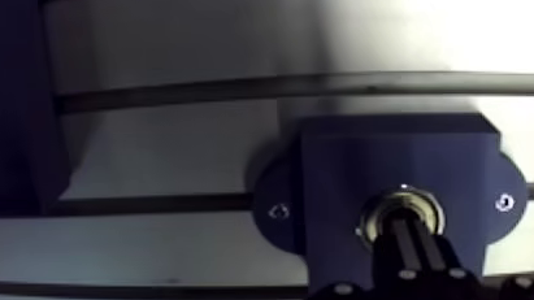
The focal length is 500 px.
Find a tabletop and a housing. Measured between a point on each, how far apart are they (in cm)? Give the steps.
Tabletop: pixel (422, 37), depth ≈ 18.4 cm
Housing: pixel (338, 172), depth ≈ 18.3 cm
Gap across the image ≈ 6.2 cm
Depth gap = 18.4 - 18.3 = 0.1 cm
Straight-line distance = √(gap across the image² + depth gap²) = √(6.2² + 0.1²) = 6.2 cm
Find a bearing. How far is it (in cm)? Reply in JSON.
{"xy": [403, 195], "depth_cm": 18.2}
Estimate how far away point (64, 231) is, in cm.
22.2
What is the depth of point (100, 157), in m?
0.20
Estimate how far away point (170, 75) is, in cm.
18.9
